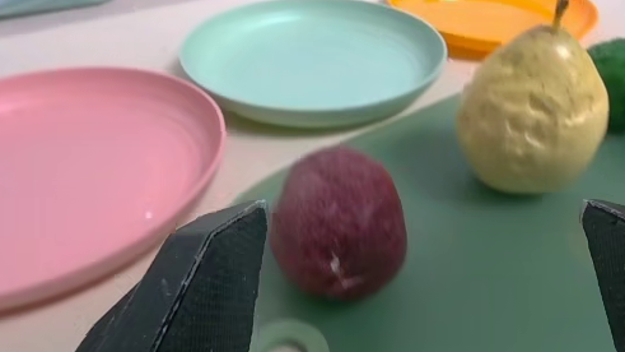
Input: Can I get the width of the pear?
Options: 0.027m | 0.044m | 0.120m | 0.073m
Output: 0.073m
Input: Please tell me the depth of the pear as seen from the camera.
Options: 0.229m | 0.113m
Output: 0.229m
